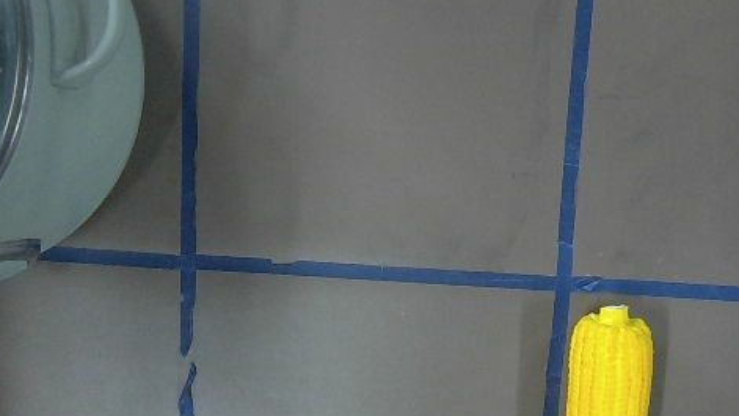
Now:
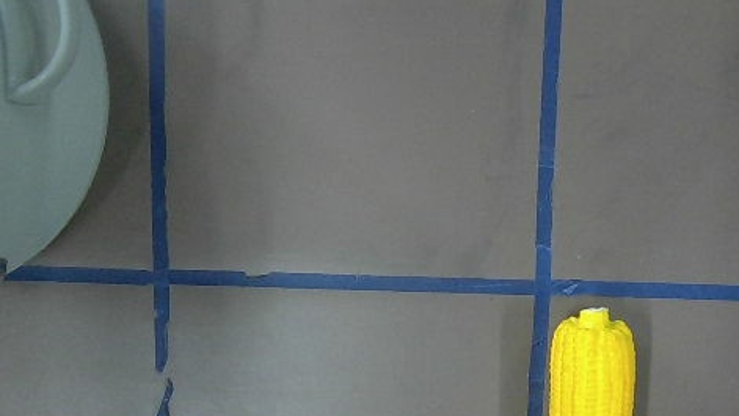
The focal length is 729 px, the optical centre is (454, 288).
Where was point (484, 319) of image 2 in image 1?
[504, 313]
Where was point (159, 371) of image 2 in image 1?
[183, 355]
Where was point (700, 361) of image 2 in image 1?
[715, 361]
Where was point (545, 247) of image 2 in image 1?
[567, 244]
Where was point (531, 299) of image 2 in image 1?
[551, 294]
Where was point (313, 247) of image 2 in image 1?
[338, 237]
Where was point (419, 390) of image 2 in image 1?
[438, 380]
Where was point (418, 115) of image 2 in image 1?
[446, 110]
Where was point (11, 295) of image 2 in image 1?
[42, 276]
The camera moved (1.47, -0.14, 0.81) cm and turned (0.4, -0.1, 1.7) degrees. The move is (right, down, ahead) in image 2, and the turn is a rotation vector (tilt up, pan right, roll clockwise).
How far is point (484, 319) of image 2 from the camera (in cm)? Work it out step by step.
Match in image 1: (504, 313)
Lens distortion: small
With the camera's turn undone = (504, 313) rotated by (-0.4, 0.1, -1.7) degrees = (506, 317)
Disparity in x = 506 - 484 = 22 px
Pixels from centre = 506 - 454 = 52 px
Depth = (focal length * move right - pixels from centre * move ahead) / disparity = (729 * 1.47 - 52 * 0.81) / 22 = (1071.63 - 42.12) / 22 = 1029.51 / 22 = 46.8 cm
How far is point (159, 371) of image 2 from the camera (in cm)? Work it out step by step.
Match in image 1: (183, 355)
Lens distortion: small
With the camera's turn undone = (183, 355) rotated by (-0.4, 0.1, -1.7) degrees = (186, 368)
Disparity in x = 186 - 159 = 27 px
Pixels from centre = 186 - 454 = -268 px
Depth = (focal length * move right - pixels from centre * move ahead) / disparity = (729 * 1.47 - (-268) * 0.81) / 27 = (1071.63 - (-217.08)) / 27 = 1288.71 / 27 = 47.7 cm
